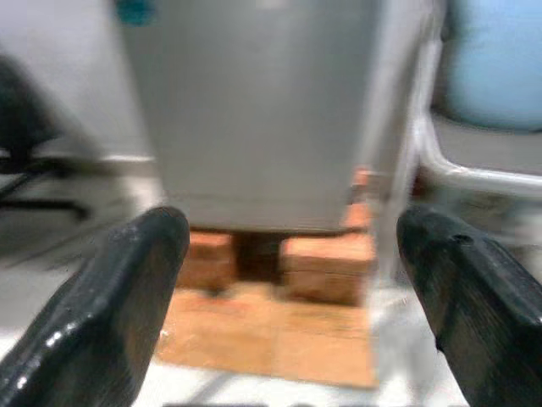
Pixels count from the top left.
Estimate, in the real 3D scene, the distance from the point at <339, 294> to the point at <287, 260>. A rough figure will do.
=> approximately 18 cm
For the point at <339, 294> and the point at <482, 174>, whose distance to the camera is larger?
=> the point at <339, 294>
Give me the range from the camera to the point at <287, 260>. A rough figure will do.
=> approximately 84 cm
